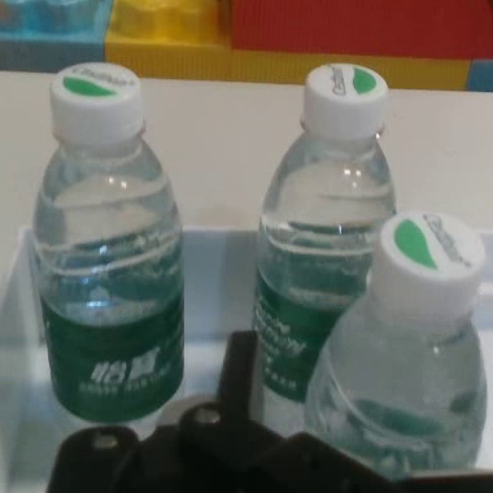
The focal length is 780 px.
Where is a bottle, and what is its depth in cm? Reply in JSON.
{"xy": [398, 384], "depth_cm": 23.5}
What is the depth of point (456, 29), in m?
0.95
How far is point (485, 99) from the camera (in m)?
0.70
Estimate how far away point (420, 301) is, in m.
0.22
